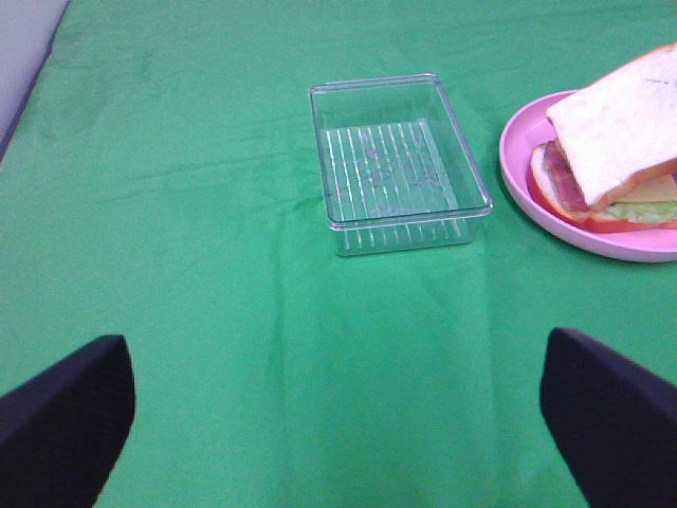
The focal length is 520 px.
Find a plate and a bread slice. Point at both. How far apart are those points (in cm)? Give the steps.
Plate: at (527, 129), depth ~ 52.3 cm
Bread slice: at (615, 126), depth ~ 43.4 cm
Gap across the image ~ 4.2 cm
Depth gap = 52.3 - 43.4 = 8.9 cm
Distance = sqrt(gap across the image**2 + depth gap**2) = sqrt(4.2**2 + 8.9**2) = 9.8 cm
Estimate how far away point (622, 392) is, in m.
0.09
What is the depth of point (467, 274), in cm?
43.4
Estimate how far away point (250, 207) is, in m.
0.49
